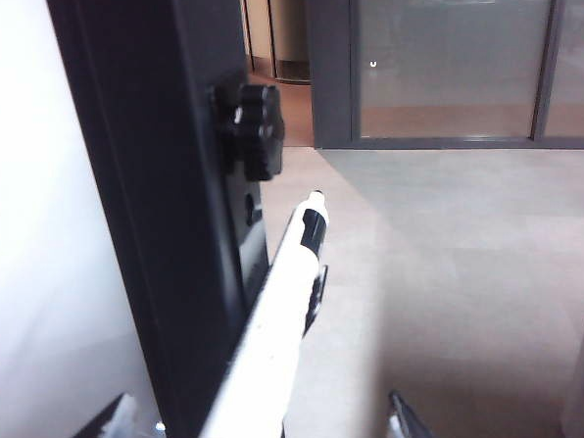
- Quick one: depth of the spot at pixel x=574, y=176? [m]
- It's roughly 2.408 metres from the lens.
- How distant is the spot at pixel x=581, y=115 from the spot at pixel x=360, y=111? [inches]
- They're about 51.0 inches apart.
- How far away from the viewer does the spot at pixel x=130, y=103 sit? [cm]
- Roughly 9.3 centimetres from the viewpoint.
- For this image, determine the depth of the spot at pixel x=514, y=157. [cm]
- 272.0 centimetres or so.
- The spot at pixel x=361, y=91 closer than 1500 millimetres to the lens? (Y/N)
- N
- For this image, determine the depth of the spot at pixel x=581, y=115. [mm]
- Depth: 2592 millimetres.
